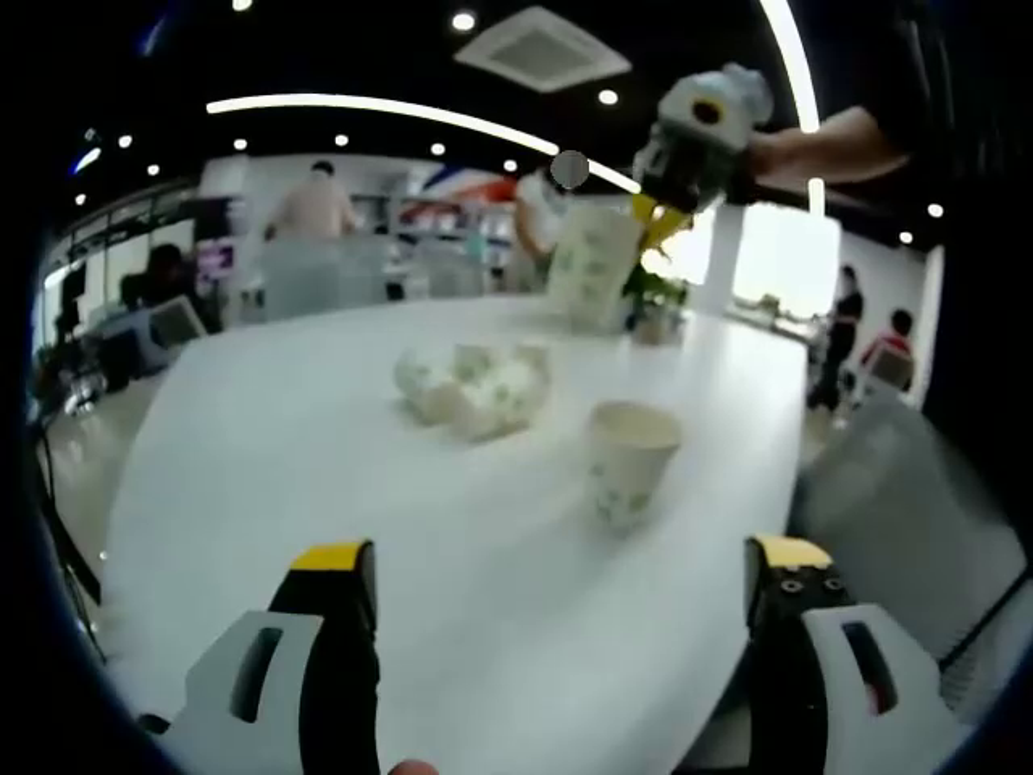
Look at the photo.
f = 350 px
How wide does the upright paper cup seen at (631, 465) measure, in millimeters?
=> 55 mm.
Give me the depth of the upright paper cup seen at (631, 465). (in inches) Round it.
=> 9 in.
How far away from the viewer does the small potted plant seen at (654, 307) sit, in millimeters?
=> 866 mm.
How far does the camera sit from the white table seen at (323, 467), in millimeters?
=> 276 mm.
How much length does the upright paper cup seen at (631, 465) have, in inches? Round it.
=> 4 in.
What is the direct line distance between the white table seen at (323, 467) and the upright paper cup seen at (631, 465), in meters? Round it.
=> 0.28 m.
